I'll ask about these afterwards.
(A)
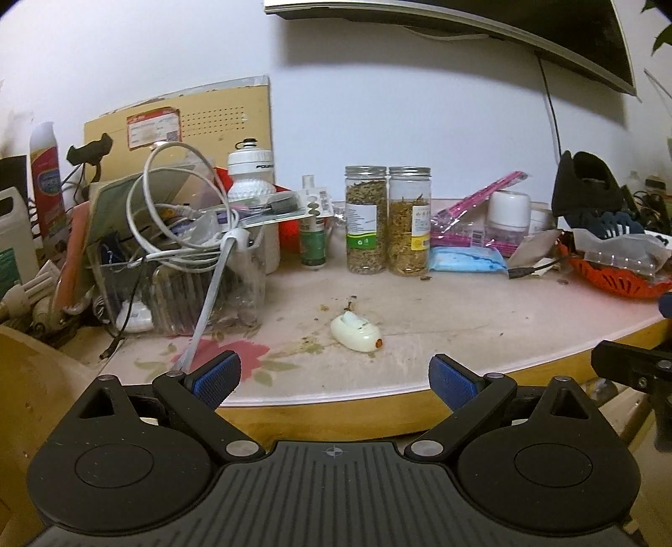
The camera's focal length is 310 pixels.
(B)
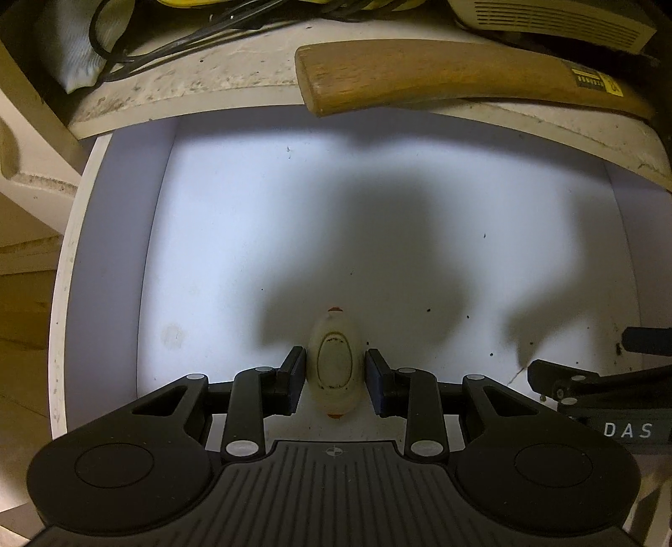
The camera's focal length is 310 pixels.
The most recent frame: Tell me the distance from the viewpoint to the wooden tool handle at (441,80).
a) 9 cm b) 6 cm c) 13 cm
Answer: a) 9 cm
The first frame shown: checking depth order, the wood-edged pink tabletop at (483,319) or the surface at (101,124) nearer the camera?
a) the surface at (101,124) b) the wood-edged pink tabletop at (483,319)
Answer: b) the wood-edged pink tabletop at (483,319)
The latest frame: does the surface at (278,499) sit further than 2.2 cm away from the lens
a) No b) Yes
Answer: b) Yes
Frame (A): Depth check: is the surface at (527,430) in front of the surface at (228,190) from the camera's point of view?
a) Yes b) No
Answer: a) Yes
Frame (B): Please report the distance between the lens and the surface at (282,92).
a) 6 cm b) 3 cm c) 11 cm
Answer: c) 11 cm
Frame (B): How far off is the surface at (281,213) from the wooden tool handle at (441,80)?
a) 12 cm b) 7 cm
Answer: a) 12 cm
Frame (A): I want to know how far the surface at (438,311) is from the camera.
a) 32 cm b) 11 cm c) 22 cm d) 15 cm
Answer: a) 32 cm
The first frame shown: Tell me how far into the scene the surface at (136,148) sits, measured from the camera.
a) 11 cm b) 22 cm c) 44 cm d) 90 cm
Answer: c) 44 cm
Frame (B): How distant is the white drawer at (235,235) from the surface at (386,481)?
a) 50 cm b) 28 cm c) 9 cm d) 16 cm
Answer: d) 16 cm
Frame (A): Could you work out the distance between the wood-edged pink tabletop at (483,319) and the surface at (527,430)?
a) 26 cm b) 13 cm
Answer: a) 26 cm
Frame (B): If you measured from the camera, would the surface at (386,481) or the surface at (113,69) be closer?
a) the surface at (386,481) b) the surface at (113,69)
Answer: a) the surface at (386,481)
